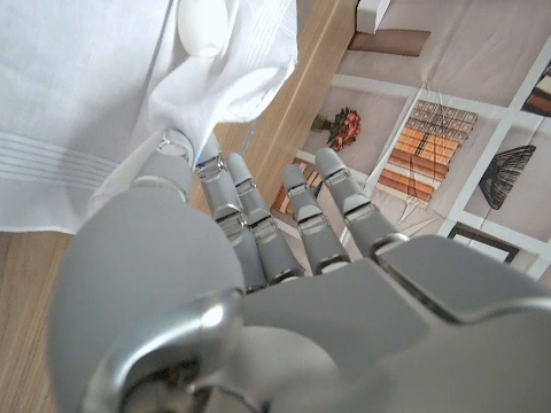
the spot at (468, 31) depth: 0.574 metres
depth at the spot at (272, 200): 0.667 metres
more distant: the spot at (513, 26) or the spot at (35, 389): The spot at (513, 26)
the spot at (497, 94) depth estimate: 0.549 metres
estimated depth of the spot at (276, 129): 0.507 metres
